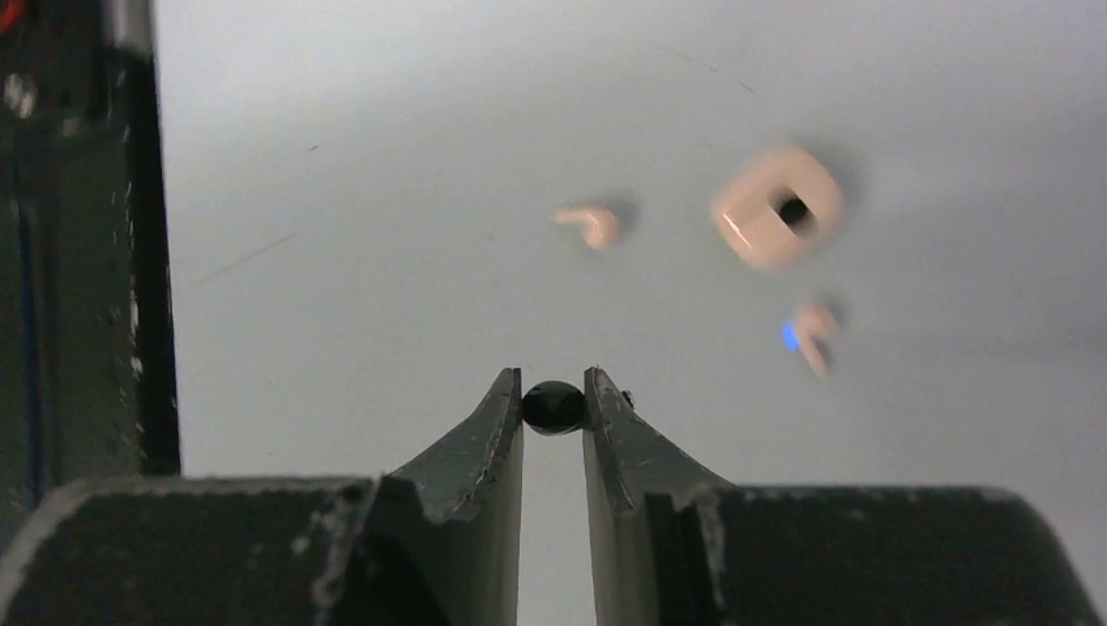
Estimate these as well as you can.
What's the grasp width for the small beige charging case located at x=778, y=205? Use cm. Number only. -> 5.2
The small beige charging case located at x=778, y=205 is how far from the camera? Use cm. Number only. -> 24.7
